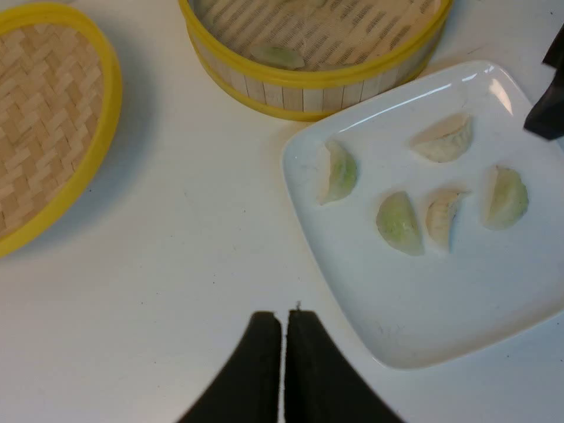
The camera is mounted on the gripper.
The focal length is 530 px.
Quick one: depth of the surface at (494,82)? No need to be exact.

49 cm.

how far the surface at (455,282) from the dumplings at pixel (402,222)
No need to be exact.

7 cm.

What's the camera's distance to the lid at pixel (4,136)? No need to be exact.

50 cm.

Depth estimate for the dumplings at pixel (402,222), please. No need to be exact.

45 cm.

